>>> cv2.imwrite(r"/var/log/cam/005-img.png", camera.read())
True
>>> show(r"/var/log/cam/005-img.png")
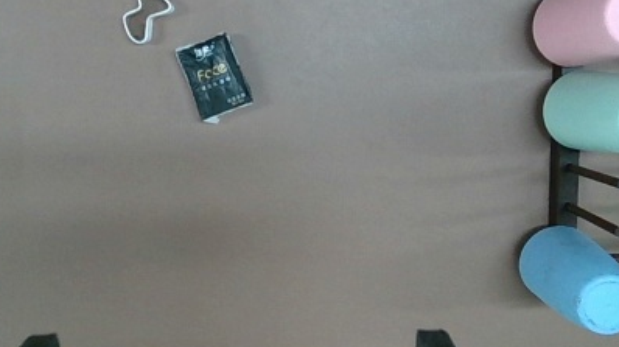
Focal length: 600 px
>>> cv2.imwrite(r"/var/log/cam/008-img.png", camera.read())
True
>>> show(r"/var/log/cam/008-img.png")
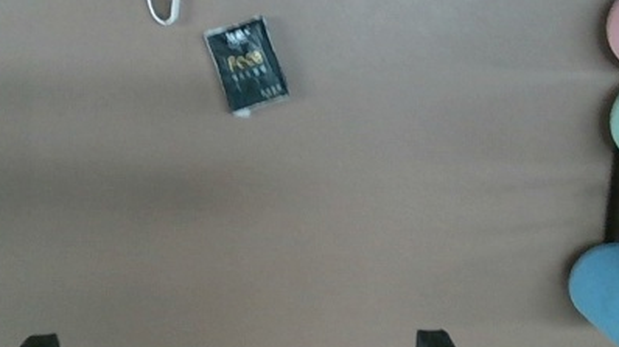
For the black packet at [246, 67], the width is 52 mm.
